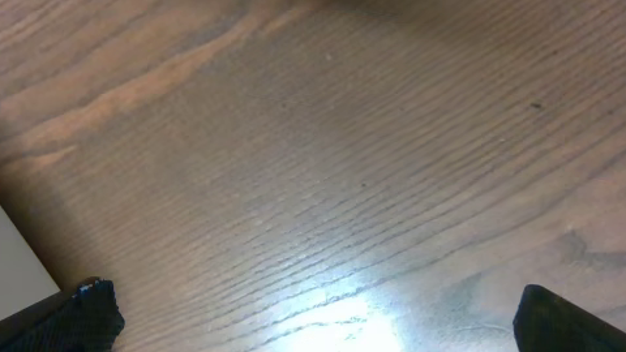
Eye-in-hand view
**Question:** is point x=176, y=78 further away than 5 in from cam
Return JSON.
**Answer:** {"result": true}

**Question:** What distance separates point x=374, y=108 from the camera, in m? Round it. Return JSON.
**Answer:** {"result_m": 0.24}

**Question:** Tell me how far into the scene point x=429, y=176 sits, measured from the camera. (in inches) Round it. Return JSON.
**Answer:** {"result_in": 10}

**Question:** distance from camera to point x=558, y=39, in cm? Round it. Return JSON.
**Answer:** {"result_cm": 22}

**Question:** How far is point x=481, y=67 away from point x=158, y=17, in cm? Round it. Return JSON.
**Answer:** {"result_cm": 19}

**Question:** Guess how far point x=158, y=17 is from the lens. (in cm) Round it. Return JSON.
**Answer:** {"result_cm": 25}

